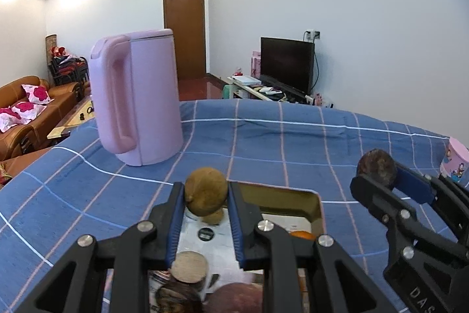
[INFO] more distant of the dark purple fruit at x=232, y=308 / the tall pink kettle at x=137, y=96: the tall pink kettle
[INFO] the blue checked cloth at x=276, y=142 camera range: 36 cm
[INFO] farther from lens, the brown kiwi at x=206, y=190 or the gold-lined pink tin tray at x=280, y=197: the gold-lined pink tin tray
